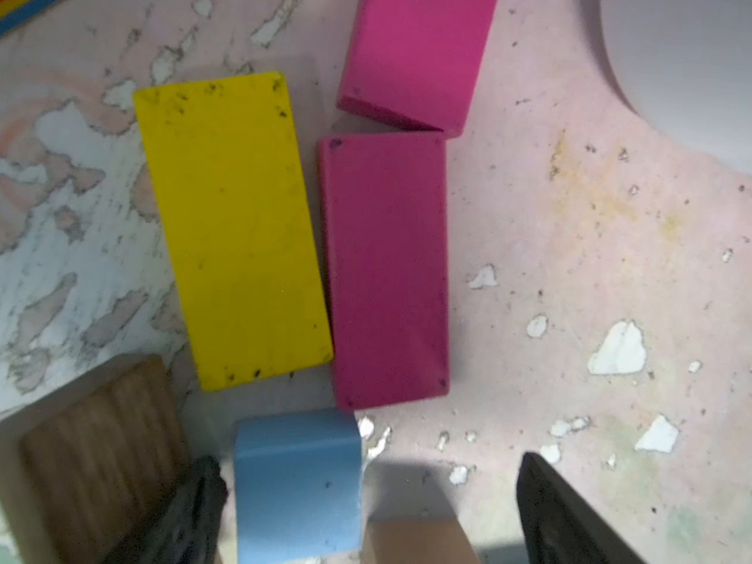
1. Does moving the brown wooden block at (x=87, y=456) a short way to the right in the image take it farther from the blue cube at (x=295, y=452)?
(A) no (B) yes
(A)
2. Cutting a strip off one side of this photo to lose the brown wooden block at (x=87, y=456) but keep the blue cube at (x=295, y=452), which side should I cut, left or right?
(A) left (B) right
(A)
